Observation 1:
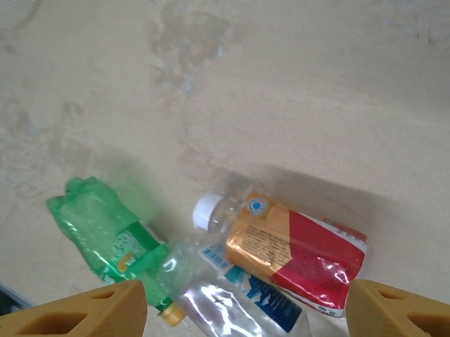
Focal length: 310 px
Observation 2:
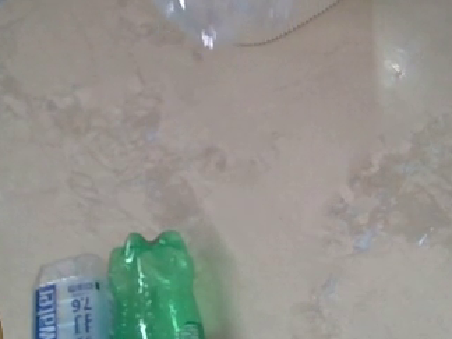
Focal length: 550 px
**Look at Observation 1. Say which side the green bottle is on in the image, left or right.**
left

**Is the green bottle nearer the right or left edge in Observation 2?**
left

